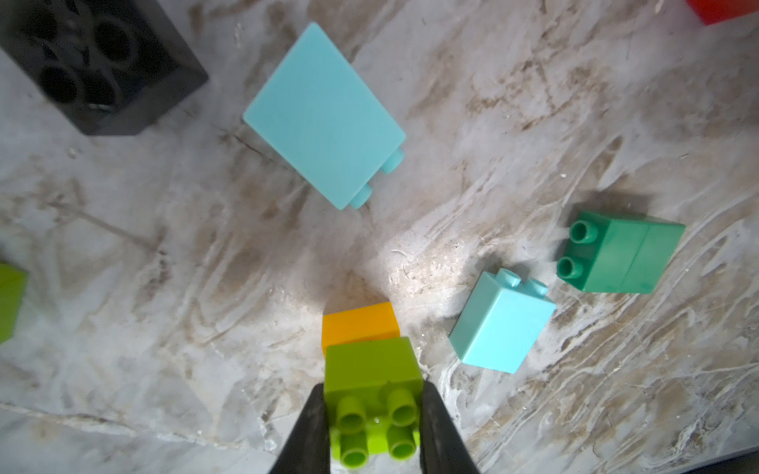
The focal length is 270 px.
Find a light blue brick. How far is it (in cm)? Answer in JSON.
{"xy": [507, 311], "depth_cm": 11.6}
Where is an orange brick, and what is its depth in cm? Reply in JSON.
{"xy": [370, 323], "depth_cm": 11.0}
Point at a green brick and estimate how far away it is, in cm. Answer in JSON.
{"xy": [620, 247], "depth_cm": 11.2}
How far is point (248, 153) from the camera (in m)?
0.09
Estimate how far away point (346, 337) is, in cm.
10.4
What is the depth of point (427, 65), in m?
0.09
